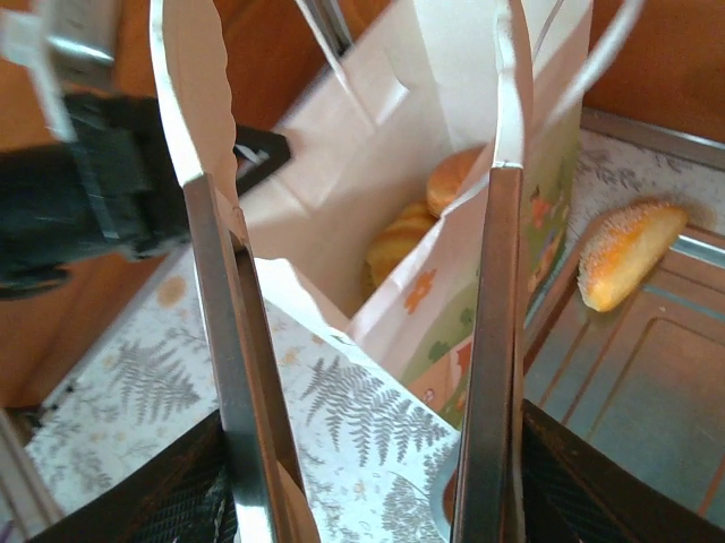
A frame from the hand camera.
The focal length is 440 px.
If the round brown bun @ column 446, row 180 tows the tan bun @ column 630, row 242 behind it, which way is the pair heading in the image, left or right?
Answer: left
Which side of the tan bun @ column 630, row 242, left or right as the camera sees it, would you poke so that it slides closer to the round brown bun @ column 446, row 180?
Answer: right
